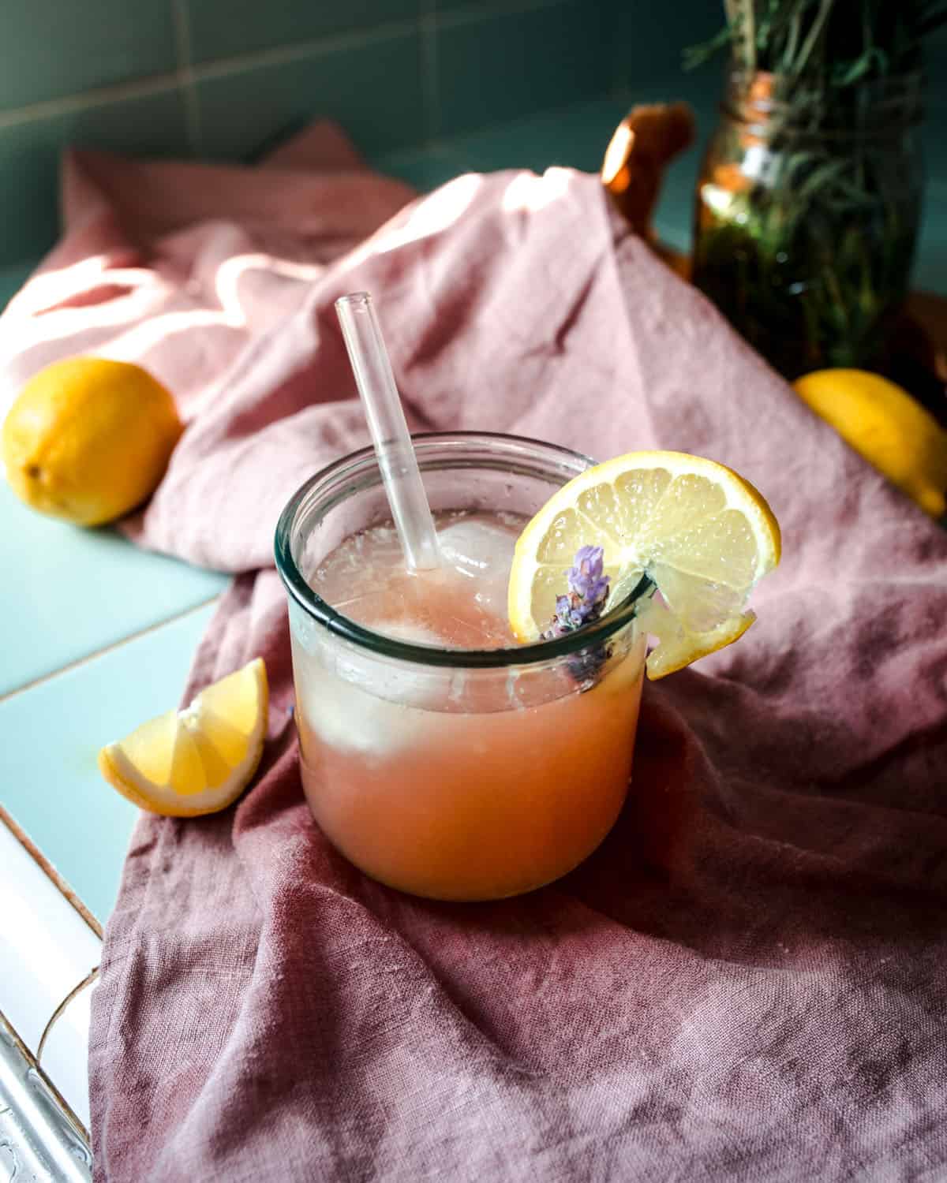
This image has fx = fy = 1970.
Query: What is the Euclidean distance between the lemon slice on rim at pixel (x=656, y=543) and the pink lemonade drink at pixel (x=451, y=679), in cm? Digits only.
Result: 5.5
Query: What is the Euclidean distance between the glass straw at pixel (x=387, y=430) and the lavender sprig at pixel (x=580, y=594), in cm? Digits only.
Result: 7.5
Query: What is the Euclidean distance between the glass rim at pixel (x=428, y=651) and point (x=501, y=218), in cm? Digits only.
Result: 23.6
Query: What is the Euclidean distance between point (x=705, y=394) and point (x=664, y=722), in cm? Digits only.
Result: 12.5
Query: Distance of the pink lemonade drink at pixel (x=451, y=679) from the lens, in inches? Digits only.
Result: 16.6
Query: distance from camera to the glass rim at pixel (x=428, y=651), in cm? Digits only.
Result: 40.9
